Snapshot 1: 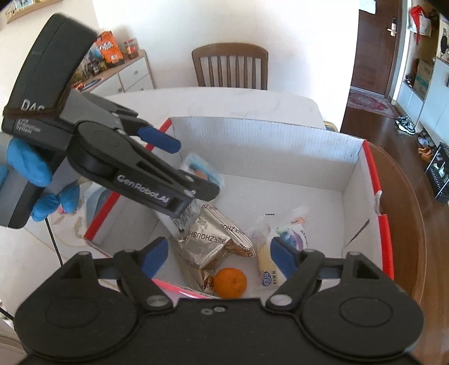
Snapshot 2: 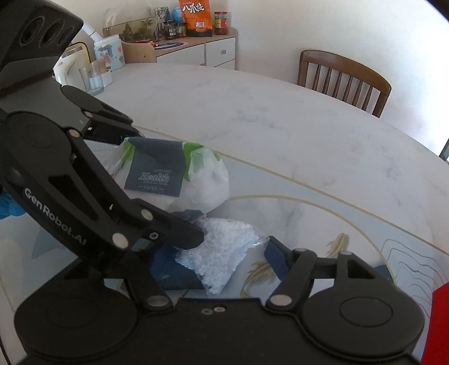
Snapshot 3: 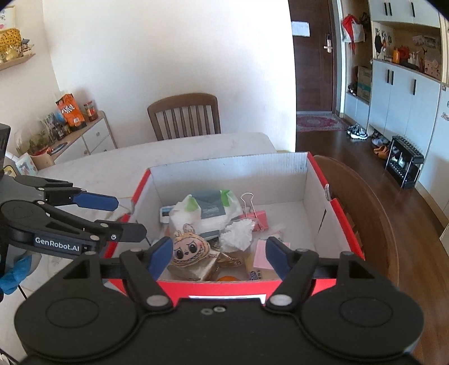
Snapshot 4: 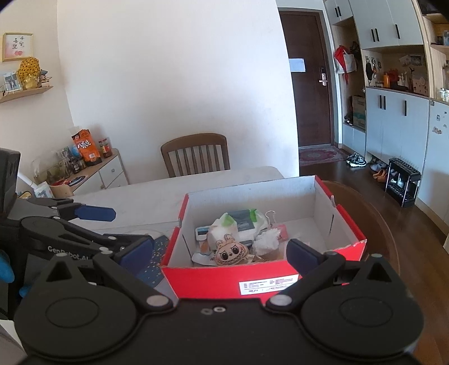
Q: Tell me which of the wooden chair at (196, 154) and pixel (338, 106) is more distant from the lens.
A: Pixel (338, 106) sits farther back.
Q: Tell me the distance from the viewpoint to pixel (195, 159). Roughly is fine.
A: The depth is 141cm.
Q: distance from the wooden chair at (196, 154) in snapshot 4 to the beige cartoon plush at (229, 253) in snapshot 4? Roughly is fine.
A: About 115cm.
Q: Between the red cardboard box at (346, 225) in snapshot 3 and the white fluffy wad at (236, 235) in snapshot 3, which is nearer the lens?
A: the red cardboard box
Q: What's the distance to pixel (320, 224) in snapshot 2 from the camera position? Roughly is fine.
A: I'd say 18cm.
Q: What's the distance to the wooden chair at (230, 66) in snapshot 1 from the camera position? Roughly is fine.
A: 106cm from the camera.
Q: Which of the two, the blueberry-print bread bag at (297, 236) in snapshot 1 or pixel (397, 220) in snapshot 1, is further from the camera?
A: My answer is pixel (397, 220) in snapshot 1.
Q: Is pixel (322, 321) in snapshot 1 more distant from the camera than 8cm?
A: no
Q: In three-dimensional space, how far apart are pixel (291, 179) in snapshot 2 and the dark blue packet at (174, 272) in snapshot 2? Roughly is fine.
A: Somewhere around 15cm.
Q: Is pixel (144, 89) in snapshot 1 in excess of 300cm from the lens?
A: no
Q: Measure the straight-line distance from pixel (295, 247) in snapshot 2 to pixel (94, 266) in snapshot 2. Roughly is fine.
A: It's about 15cm.
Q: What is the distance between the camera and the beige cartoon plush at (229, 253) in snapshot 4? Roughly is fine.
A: 32cm from the camera.
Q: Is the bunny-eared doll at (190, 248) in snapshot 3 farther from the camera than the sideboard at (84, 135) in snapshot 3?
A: no
